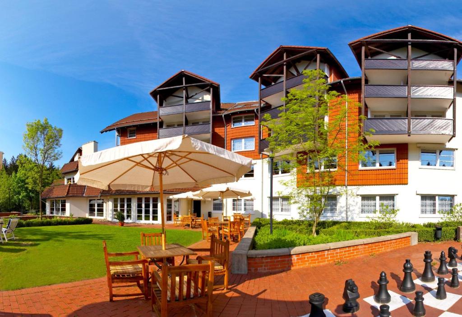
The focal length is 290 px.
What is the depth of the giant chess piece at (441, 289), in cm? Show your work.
Edges: (443, 277), (440, 299)
Actual size ≈ 38.9 cm
Size in the image = sqrt((443 - 440)^2 + (299 - 277)^2) = 22 px
Distance from the camera = focal length * actual size / size in the image = 290 * 38.9 / 22 = 512.8 cm
